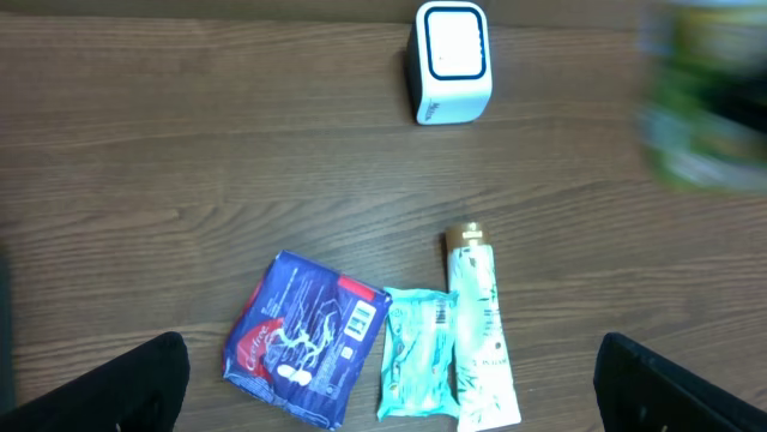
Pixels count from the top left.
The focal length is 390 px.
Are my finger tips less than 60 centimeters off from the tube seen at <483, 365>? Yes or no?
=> Yes
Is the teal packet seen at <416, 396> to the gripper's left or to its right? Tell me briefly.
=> Should be right.
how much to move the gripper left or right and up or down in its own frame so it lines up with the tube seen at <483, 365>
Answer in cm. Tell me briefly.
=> You'd move 9.9 centimeters right and 23.2 centimeters down.
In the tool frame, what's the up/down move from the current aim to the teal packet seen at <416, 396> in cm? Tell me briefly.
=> I'd say 25.0 centimeters down.
